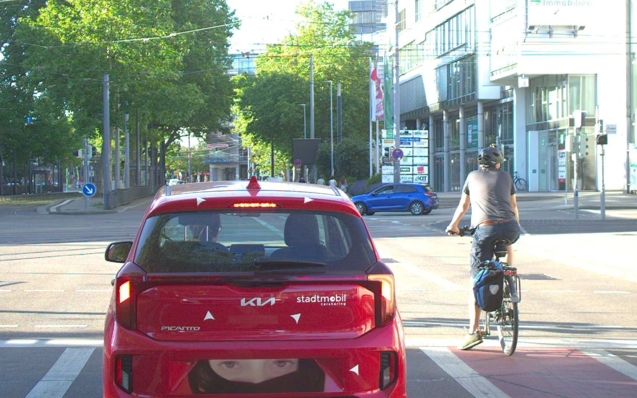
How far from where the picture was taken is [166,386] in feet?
20.6

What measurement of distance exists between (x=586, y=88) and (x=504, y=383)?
200ft

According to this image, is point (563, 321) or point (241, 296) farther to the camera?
point (563, 321)

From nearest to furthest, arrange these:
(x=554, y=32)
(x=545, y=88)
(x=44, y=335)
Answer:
(x=44, y=335), (x=554, y=32), (x=545, y=88)

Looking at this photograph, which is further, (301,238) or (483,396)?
(483,396)

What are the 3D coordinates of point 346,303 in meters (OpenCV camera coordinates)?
(0.14, 0.53, 6.41)

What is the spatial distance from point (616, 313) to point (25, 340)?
22.6 feet

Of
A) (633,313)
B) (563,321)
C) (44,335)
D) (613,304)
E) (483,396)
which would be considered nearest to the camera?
(483,396)

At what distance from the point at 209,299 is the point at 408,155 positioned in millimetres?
55400

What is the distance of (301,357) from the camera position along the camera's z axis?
634cm

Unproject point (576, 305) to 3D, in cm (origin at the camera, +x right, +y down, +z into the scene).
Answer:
(318, 130, 1558)

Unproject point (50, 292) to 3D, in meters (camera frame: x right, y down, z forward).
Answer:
(-3.47, 1.20, 16.33)

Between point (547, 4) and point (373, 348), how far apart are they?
6291 cm

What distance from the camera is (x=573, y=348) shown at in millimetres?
11489

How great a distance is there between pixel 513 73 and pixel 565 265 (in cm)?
5099

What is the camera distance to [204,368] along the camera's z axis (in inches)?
248

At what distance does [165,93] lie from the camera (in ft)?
216

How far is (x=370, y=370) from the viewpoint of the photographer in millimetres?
6342

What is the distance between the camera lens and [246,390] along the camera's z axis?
629cm

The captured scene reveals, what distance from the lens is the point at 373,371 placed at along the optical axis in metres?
6.39

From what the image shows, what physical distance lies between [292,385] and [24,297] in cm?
998

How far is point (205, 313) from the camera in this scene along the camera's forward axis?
6321mm

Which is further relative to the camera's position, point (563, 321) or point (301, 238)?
point (563, 321)
